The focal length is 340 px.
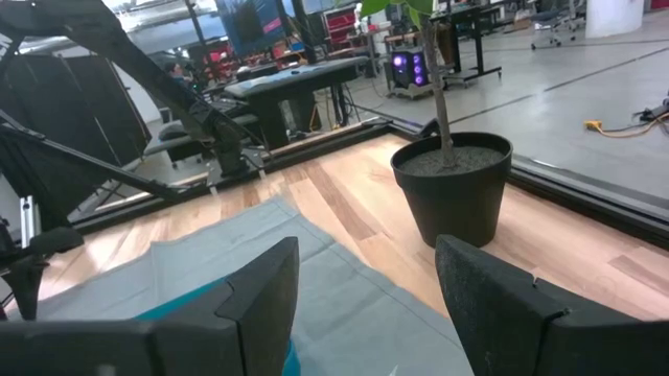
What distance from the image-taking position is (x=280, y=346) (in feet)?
0.275

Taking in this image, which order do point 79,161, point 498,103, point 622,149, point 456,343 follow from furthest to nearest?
point 498,103 → point 622,149 → point 79,161 → point 456,343

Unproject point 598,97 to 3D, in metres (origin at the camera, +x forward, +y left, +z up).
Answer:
(3.025, -2.369, 0.831)

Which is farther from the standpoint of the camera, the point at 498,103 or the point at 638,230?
the point at 498,103

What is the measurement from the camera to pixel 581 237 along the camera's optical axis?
0.334m

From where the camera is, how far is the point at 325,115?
147.91 inches

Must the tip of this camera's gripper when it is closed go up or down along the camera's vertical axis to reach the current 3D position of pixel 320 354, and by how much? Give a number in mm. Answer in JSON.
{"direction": "down", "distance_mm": 120}

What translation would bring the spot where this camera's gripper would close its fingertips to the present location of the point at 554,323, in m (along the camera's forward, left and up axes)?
(-0.052, -0.026, -0.004)

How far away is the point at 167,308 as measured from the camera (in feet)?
0.929

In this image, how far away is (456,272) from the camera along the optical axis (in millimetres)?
91

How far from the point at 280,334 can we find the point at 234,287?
0.071 feet

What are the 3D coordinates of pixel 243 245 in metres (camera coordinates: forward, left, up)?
(0.483, 0.131, -0.080)

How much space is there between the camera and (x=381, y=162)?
2.123ft

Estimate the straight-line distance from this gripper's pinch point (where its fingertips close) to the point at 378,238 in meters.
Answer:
0.317

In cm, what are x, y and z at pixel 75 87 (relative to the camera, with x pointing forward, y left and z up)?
(373.2, 288.6, 114.1)

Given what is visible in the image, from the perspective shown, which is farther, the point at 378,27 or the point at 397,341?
the point at 378,27

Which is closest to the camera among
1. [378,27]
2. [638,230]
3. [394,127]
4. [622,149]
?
[638,230]

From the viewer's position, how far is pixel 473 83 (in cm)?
459.3

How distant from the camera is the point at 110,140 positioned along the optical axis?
13.312 ft

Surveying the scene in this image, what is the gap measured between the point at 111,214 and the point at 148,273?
1.067ft

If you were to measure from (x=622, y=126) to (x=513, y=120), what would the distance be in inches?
31.06

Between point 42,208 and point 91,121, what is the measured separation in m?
3.964

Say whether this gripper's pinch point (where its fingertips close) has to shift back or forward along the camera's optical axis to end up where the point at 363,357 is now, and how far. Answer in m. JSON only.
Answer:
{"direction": "forward", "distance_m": 0.162}

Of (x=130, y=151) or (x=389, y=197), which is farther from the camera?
(x=130, y=151)

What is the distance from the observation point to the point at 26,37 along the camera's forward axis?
0.452 m

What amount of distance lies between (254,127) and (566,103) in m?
3.118

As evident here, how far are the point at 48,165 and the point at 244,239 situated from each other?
47.3 cm
